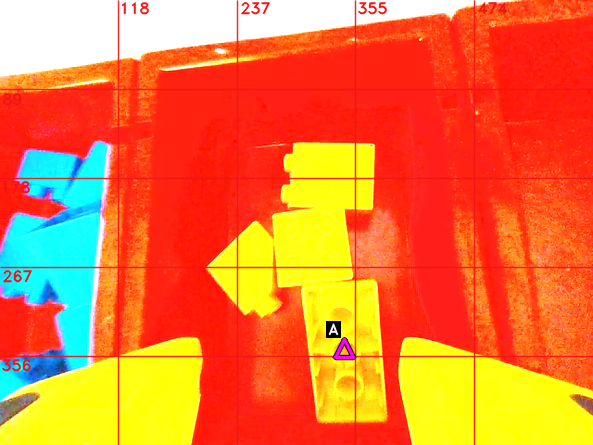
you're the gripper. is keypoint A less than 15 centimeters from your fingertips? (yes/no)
Yes.
